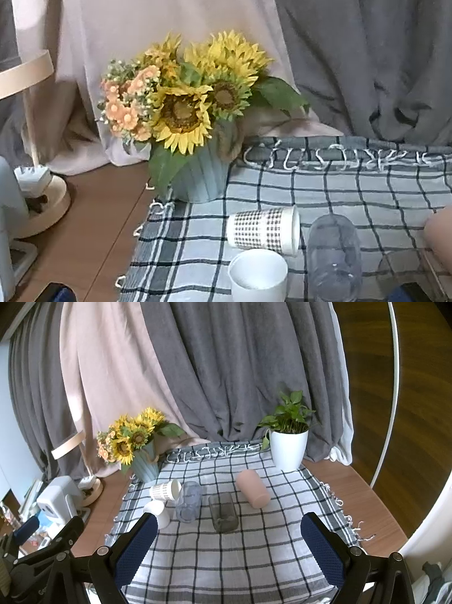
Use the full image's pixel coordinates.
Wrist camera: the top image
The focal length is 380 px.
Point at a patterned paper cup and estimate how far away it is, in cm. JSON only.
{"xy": [262, 228], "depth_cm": 50.3}
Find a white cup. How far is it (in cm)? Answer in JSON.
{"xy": [257, 283], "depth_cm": 43.2}
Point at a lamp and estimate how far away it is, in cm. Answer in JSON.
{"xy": [8, 79], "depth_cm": 46.5}
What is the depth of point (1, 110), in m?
0.79
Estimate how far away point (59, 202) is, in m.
0.63
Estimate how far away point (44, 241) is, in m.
0.58
